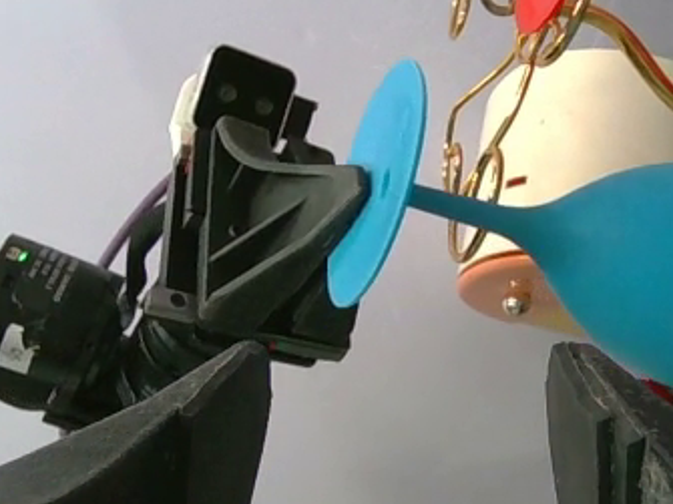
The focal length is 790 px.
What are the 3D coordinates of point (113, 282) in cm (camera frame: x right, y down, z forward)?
(-9.7, 1.4, 36.5)

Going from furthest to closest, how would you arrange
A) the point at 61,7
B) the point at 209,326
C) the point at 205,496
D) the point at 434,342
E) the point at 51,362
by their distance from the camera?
the point at 434,342
the point at 61,7
the point at 51,362
the point at 209,326
the point at 205,496

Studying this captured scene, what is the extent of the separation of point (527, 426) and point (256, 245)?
614 mm

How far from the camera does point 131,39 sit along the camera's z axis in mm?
741

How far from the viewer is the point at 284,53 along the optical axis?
749 mm

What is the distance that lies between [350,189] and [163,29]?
0.55 meters

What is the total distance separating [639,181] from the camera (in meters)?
0.23

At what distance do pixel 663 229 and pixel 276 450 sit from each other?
0.64 metres

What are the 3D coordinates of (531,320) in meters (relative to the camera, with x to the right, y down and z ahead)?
(0.167, 0.059, 0.661)

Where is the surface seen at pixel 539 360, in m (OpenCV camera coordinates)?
(0.213, 0.114, 0.809)

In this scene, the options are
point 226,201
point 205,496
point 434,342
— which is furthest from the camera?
point 434,342

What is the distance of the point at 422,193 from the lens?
221 millimetres

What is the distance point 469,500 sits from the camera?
833 mm

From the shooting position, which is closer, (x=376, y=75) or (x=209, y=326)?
(x=209, y=326)

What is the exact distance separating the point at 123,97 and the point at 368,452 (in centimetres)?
41.9

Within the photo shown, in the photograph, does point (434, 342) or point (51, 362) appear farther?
point (434, 342)

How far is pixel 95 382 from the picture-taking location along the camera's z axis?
0.37 m

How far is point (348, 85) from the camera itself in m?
0.76

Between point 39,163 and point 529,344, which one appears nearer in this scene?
point 39,163

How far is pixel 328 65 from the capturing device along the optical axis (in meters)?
0.75

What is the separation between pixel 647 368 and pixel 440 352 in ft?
1.86

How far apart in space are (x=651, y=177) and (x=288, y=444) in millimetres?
632

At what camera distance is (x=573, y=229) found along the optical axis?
0.756ft
